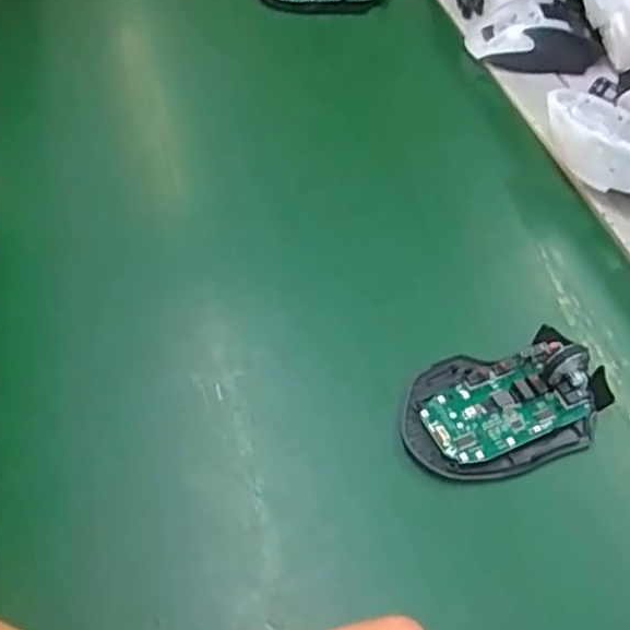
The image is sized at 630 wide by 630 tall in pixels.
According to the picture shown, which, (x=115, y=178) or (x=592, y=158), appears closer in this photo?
(x=592, y=158)

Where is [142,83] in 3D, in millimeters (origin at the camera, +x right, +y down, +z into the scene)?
(-208, -279, 876)

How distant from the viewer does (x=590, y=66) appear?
0.61 meters

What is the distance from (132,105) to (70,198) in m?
0.15

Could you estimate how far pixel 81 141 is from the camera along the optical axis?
3.013 feet

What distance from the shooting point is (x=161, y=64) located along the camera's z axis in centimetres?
86.6

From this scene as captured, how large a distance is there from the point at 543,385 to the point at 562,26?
1.159 ft

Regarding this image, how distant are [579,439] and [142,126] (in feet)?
2.27

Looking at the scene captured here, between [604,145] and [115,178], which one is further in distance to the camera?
[115,178]

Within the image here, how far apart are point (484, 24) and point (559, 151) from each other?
0.17 metres

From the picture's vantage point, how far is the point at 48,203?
95.3 cm

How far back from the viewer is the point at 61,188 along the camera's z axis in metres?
0.94

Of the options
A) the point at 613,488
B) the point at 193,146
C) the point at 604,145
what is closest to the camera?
the point at 613,488

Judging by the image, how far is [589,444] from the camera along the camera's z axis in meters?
0.37

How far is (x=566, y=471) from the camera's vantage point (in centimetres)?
35.6

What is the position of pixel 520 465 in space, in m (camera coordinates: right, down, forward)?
(0.106, 0.078, 0.355)

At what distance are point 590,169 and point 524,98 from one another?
136 mm

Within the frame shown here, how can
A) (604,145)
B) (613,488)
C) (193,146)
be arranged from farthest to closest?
(193,146) > (604,145) > (613,488)

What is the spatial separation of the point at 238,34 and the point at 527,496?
0.63 meters

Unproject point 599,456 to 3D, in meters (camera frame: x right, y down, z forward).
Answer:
(0.150, 0.075, 0.362)

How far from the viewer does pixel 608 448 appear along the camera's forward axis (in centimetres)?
36.5

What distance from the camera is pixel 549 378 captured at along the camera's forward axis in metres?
0.37

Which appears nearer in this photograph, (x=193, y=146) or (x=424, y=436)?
(x=424, y=436)
